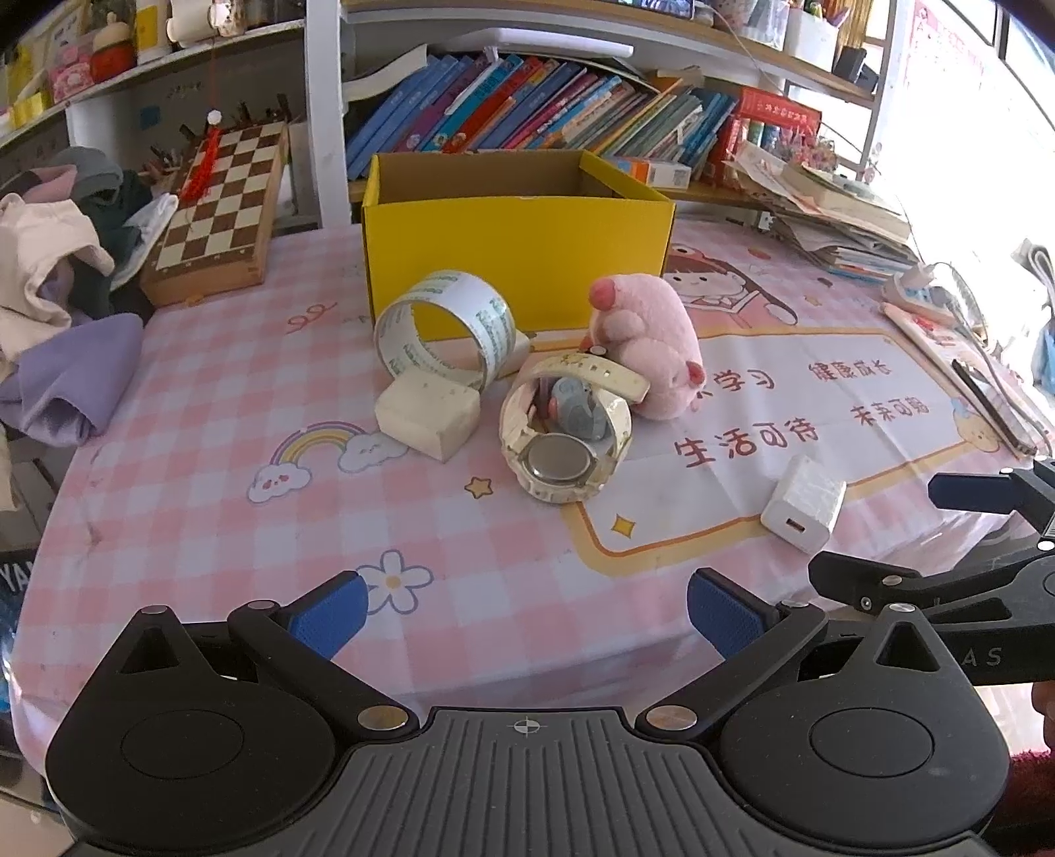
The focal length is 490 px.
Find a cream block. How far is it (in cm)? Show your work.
Location: (426, 418)
Endpoints: (385, 389), (472, 433)
Size in pixels = sqrt((472 - 385)^2 + (433 - 389)^2) = 97 px
Physical size ≈ 6.0 cm
Distance = focal length * physical size / size in pixels = 490 * 6.0 / 97 = 30.3 cm
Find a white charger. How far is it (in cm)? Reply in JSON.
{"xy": [804, 502], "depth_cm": 25.3}
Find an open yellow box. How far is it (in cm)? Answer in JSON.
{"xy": [520, 258], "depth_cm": 34.5}
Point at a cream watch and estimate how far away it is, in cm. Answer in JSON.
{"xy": [567, 436], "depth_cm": 29.2}
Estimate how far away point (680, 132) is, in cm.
66.4
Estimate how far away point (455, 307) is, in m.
0.270
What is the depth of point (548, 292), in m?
0.373
